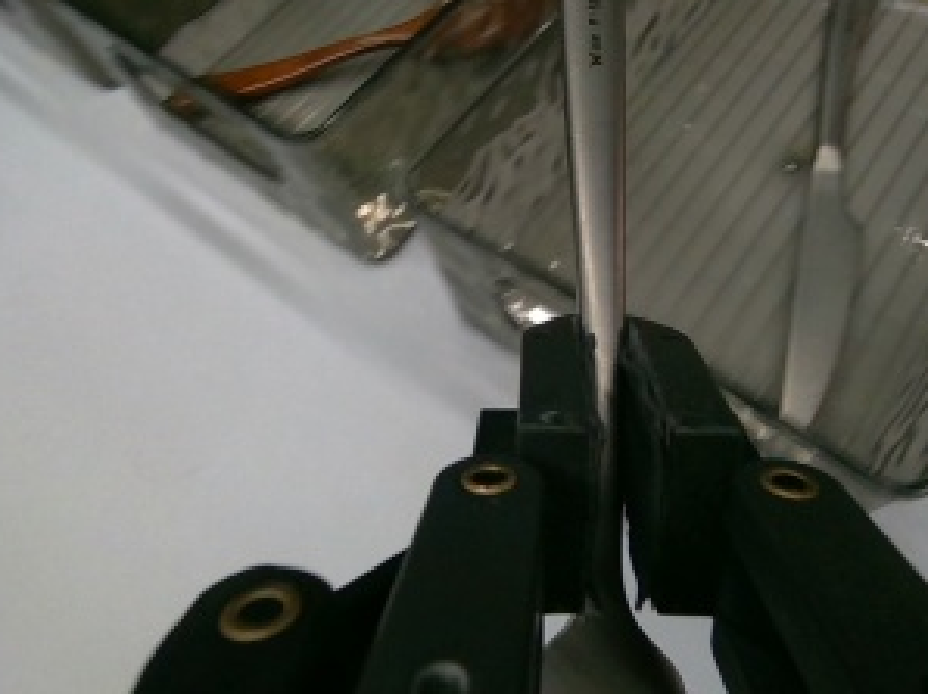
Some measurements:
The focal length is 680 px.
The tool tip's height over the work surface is 4.8 in.
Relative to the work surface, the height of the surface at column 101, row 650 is 0.0 in.
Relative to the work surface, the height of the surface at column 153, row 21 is 0.7 in.
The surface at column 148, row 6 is 1.0 in above the work surface.
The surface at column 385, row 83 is 2.9 in above the work surface.
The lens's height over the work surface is 8.9 in.
